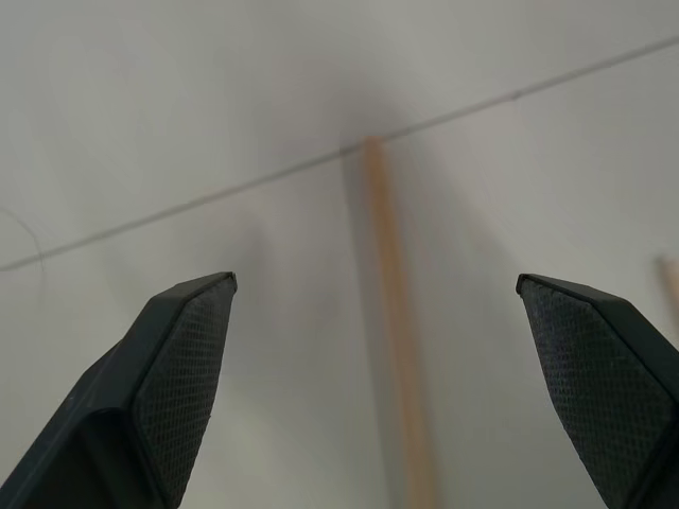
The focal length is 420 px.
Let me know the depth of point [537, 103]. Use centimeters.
16.0 cm
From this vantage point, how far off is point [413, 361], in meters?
0.135 m
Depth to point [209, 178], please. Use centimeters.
15.5 cm
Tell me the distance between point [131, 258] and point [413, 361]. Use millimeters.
104 mm
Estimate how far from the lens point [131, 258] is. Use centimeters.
14.8 cm
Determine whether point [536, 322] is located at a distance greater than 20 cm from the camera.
no
